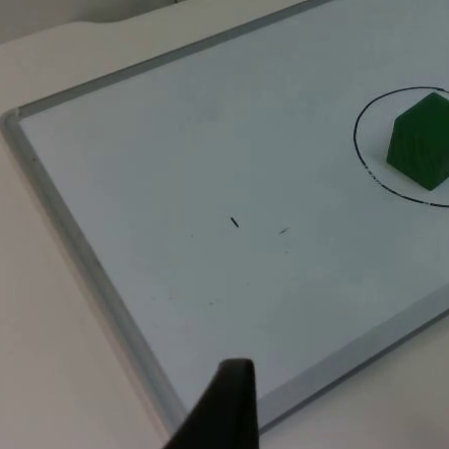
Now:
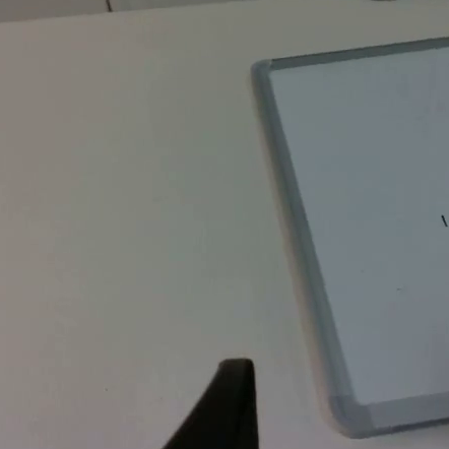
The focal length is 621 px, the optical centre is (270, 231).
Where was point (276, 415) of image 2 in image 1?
out of view
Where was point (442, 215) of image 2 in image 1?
[231, 218]
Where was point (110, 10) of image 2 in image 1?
out of view
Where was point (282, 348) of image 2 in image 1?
[109, 405]
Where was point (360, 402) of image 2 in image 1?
hidden
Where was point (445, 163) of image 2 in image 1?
[221, 166]
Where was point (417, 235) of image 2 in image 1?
[213, 244]
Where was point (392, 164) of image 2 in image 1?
[172, 181]
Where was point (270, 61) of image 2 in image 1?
[17, 109]
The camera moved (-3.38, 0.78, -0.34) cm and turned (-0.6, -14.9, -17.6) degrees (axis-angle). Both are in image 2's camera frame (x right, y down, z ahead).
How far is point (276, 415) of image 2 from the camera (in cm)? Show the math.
Same point in image 1: out of view, so can't triangulate
Depth ≈ 39.3 cm
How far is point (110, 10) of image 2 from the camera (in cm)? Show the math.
Same point in image 1: out of view, so can't triangulate
Depth ≈ 69.9 cm
